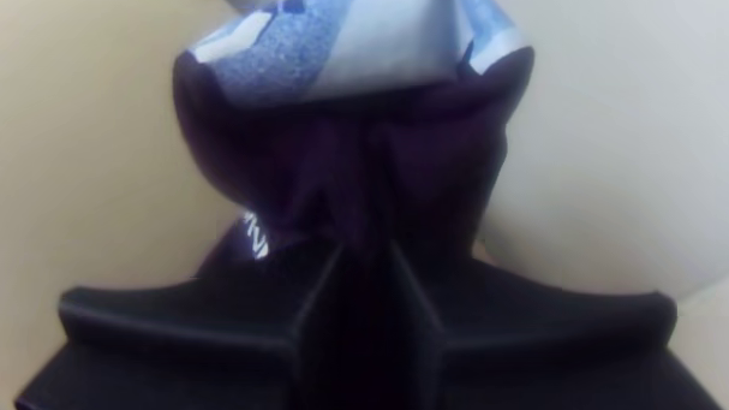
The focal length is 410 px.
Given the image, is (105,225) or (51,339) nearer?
(51,339)

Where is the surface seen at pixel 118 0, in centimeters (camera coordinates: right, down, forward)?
(-24.9, -19.1, 32.0)

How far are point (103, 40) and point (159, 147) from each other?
12.2 centimetres

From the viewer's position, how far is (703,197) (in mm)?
474

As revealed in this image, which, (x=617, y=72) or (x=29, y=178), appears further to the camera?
(x=617, y=72)

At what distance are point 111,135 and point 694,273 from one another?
2.833ft

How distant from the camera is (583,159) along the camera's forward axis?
0.534m

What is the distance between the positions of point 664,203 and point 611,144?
145 millimetres

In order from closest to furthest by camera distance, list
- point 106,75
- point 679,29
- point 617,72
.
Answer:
point 106,75, point 679,29, point 617,72

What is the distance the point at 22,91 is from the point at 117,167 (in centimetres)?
11.1

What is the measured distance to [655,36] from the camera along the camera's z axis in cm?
37.8

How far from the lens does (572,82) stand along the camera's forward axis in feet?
1.546

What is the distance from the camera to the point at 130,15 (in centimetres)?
32.4

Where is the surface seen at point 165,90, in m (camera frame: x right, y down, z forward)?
(-0.177, -0.094, 0.323)

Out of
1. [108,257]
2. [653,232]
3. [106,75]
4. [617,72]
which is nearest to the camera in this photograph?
[108,257]

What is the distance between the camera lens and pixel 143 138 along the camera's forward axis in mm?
298

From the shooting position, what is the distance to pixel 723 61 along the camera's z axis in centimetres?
34.6

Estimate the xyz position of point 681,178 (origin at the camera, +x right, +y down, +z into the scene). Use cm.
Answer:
(46.2, -1.5, 47.4)

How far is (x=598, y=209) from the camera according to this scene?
1.886ft

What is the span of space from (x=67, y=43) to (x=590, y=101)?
600mm

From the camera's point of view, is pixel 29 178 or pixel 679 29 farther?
pixel 679 29

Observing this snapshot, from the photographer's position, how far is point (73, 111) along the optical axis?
266 mm

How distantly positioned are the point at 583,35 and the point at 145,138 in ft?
1.607
